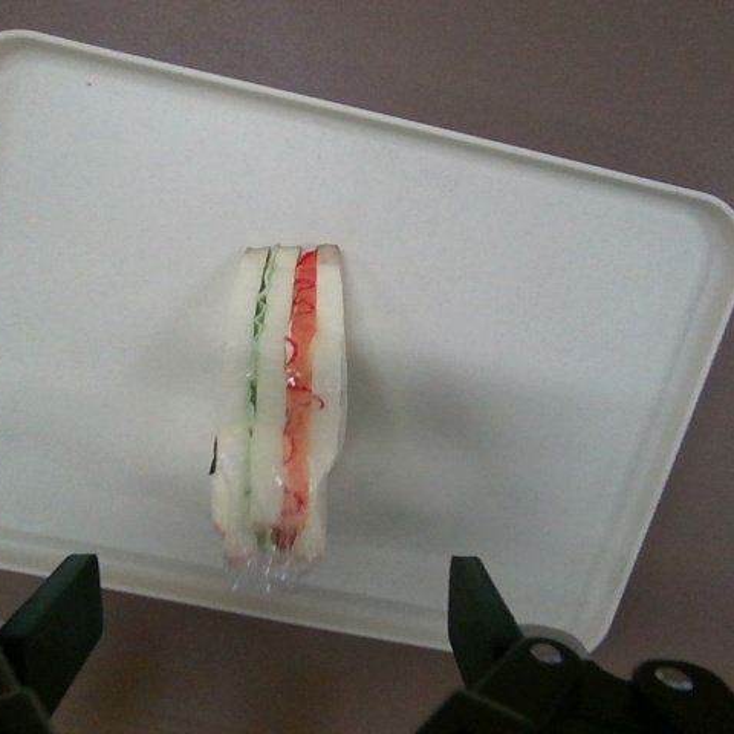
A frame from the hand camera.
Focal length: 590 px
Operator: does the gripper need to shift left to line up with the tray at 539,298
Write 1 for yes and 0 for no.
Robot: 0
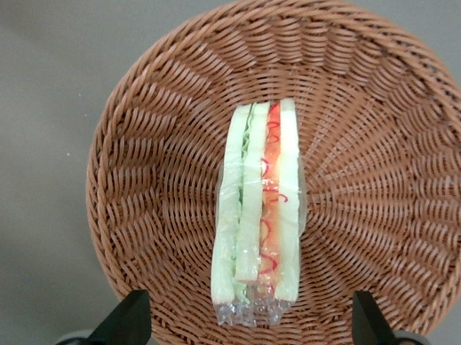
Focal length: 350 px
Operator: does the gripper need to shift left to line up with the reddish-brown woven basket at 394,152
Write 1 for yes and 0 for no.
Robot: 0
